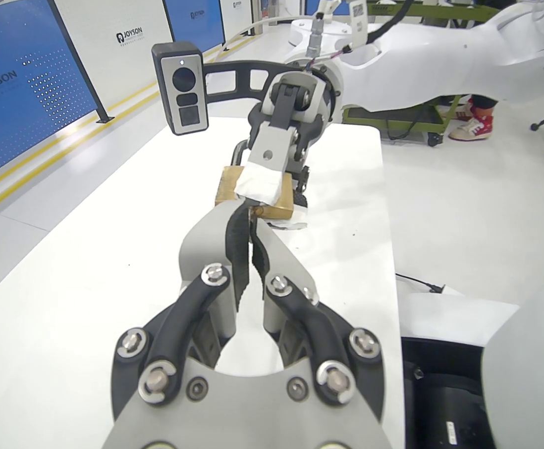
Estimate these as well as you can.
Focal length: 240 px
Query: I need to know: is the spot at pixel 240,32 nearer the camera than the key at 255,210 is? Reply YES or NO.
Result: NO
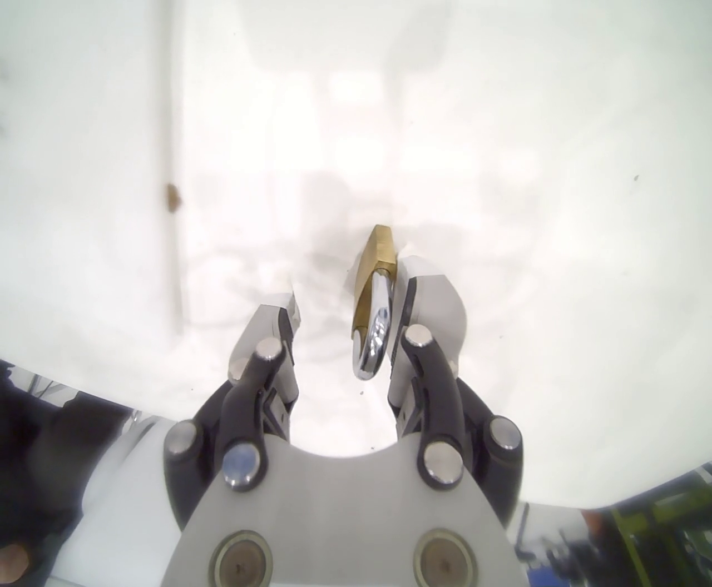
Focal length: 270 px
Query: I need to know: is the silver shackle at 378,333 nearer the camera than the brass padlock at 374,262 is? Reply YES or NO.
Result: YES
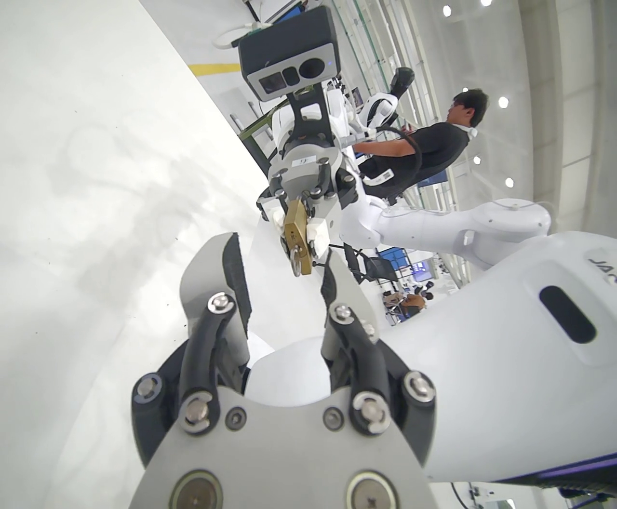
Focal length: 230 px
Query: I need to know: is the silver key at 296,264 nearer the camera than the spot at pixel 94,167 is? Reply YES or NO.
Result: YES
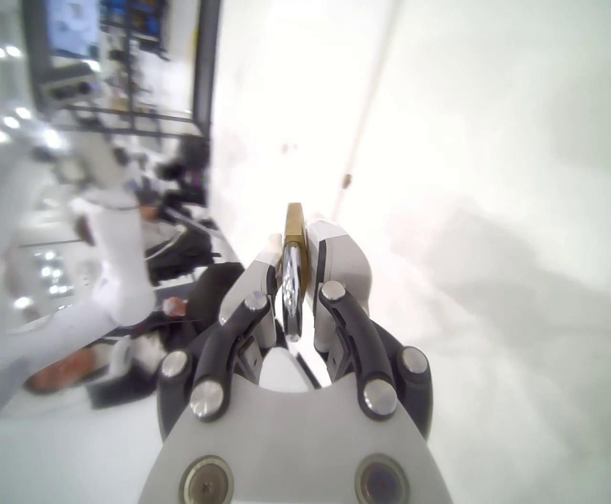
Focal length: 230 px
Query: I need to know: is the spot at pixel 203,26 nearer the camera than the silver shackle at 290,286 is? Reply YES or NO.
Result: NO
